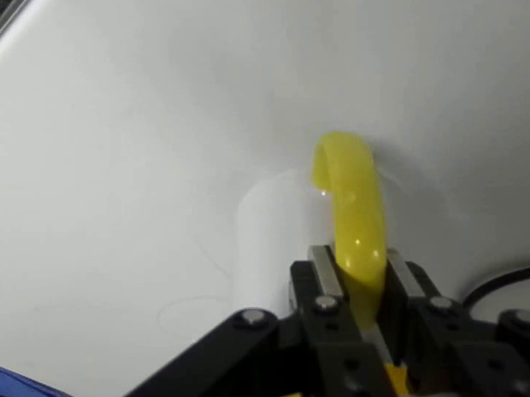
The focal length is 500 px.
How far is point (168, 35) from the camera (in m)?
0.193
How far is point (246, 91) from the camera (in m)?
0.212
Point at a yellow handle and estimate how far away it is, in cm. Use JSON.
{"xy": [345, 171], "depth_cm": 16.3}
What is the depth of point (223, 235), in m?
0.278
